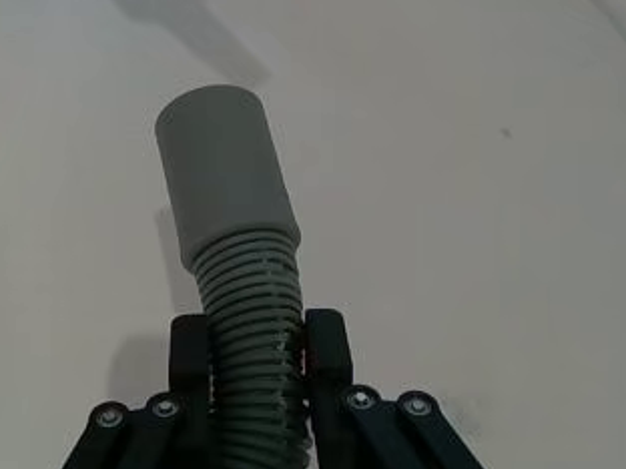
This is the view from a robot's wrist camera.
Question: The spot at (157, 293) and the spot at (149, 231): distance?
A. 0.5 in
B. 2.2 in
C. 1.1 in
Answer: C.

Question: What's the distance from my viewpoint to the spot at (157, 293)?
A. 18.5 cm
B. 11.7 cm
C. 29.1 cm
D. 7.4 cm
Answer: C.

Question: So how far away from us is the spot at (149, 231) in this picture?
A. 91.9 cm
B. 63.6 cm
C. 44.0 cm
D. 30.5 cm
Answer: D.

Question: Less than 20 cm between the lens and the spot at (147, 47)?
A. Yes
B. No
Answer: B.

